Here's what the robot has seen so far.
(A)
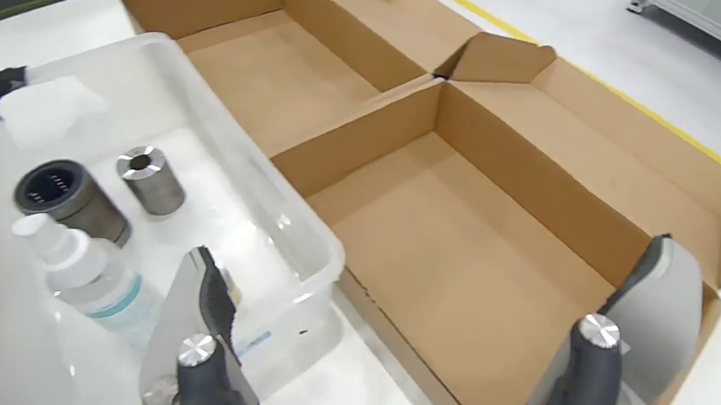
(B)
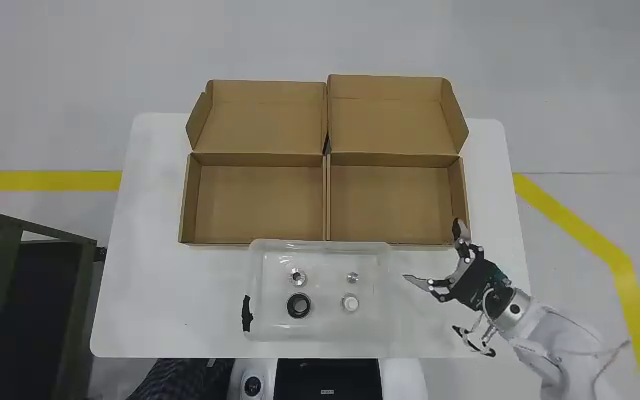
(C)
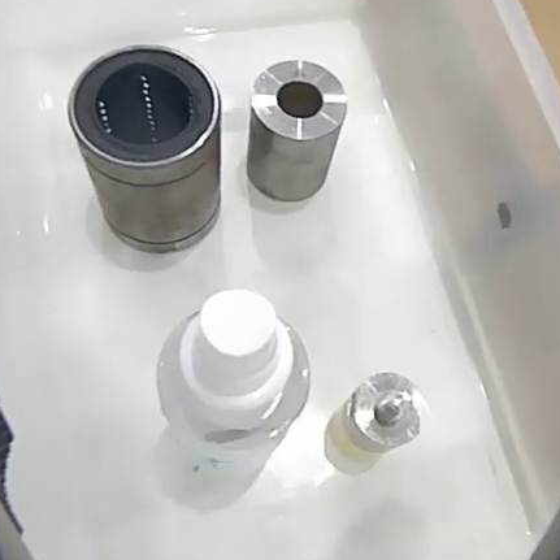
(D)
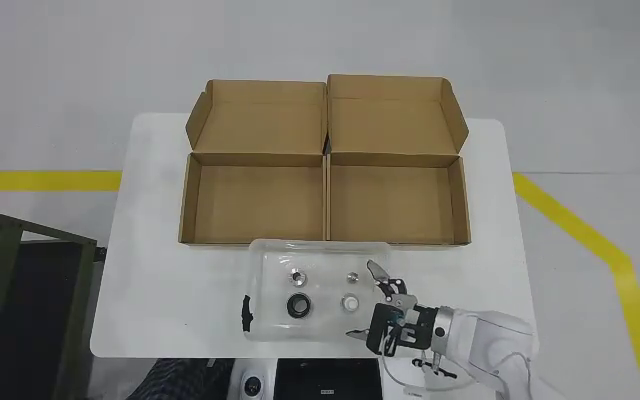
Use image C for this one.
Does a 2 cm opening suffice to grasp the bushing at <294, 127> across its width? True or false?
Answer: false
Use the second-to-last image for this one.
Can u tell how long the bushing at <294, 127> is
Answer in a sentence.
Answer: End to end, the bushing at <294, 127> spans about 6.0 cm.
